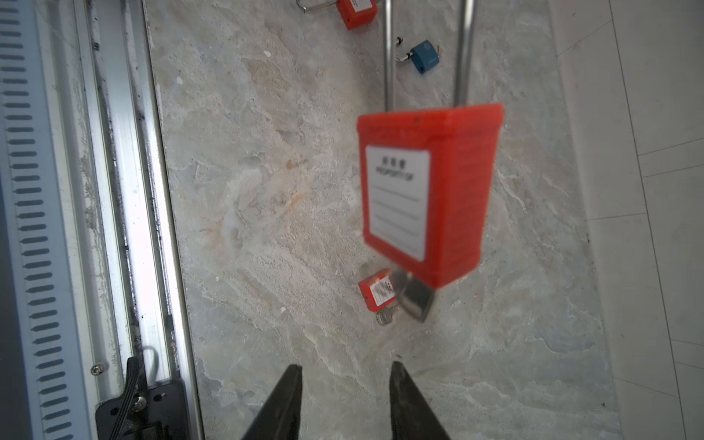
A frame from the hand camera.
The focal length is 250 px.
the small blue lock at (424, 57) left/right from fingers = 137 millimetres to the right
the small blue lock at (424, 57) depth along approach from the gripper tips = 394 millimetres
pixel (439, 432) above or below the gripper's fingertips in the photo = below
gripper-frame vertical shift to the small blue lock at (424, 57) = 149 millimetres up
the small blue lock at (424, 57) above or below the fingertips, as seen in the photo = above
